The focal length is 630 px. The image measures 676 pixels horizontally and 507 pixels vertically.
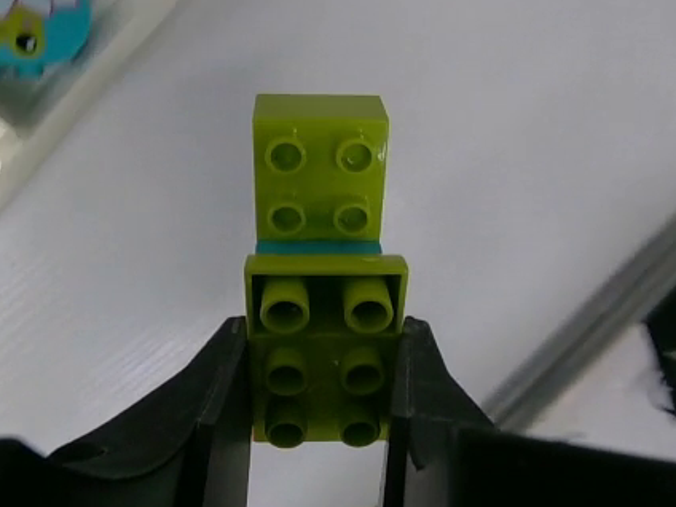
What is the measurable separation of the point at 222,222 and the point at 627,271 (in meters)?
0.312

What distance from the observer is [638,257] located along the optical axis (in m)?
0.466

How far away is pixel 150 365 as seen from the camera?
311 mm

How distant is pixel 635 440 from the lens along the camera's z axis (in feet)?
1.657

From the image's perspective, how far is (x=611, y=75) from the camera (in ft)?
1.354

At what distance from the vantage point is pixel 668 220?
47.3cm

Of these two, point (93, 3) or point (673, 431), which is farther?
point (673, 431)

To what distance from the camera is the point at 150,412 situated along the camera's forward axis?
8.7 centimetres

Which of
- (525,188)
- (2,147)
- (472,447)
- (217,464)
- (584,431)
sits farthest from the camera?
(584,431)

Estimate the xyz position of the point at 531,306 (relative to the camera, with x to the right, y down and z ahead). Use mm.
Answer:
(131, 36, 425)

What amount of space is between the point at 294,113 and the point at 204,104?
7.21 inches

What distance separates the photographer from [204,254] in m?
0.312

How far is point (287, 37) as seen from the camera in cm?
30.8

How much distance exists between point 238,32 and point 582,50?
0.226 meters

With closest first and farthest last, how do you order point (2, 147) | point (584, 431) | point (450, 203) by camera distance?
point (2, 147) → point (450, 203) → point (584, 431)

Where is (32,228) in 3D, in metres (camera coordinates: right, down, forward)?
(-0.135, -0.011, 0.273)

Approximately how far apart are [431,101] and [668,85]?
0.661 feet

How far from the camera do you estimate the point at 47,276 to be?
0.280 metres

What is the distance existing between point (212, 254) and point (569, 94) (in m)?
0.248

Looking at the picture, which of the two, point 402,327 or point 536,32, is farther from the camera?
point 536,32

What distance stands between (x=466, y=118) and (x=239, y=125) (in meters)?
0.137

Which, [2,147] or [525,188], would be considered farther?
[525,188]

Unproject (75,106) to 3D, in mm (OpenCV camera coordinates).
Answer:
(-79, -44, 187)
